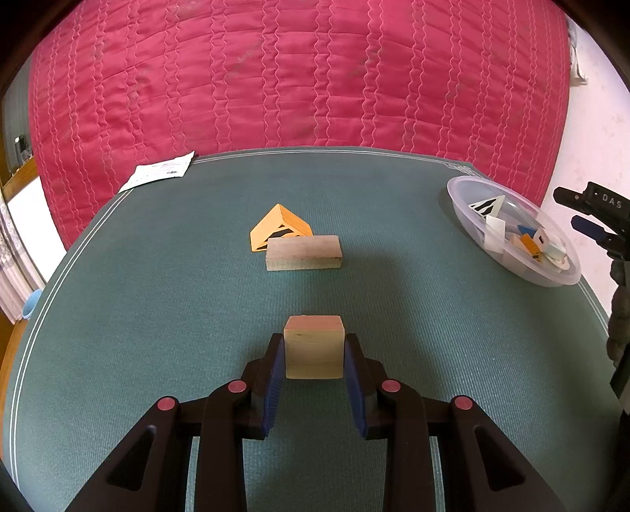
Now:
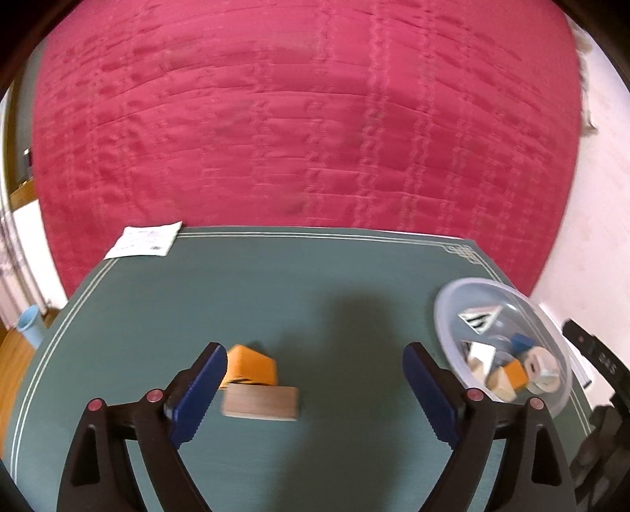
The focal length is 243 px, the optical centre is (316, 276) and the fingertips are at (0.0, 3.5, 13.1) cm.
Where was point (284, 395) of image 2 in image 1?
[325, 242]
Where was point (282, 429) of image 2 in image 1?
[325, 277]
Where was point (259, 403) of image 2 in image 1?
[302, 250]
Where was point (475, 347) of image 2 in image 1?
[489, 218]
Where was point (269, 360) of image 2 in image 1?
[305, 223]
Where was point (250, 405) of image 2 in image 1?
[291, 256]
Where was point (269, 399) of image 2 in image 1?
[311, 246]
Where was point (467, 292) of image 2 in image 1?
[473, 186]
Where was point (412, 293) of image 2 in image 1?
[425, 189]
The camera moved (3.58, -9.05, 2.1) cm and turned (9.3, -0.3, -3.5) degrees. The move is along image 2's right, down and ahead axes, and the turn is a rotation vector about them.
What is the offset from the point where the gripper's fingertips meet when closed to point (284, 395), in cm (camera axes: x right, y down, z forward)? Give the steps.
Match in image 1: (325, 242)
Lens distortion: too large to triangulate
Depth ≈ 17.6 cm
Right of the camera ≈ -2.6 cm
Down from the camera ≈ 9.5 cm
From the fingertips = (right, down, depth) - fingertips = (-2.6, 9.5, 17.6) - (0.0, 3.5, 13.1) = (-2.6, 6.0, 4.5) cm
Would closing now pinch that exact spot? no
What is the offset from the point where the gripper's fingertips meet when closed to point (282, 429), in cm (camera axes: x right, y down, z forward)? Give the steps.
Match in image 1: (325, 277)
Lens distortion: too large to triangulate
Depth ≈ 16.5 cm
Right of the camera ≈ -2.7 cm
Down from the camera ≈ 12.2 cm
From the fingertips = (right, down, depth) - fingertips = (-2.7, 12.2, 16.5) - (0.0, 3.5, 13.1) = (-2.7, 8.7, 3.4) cm
Would closing now pinch that exact spot? no
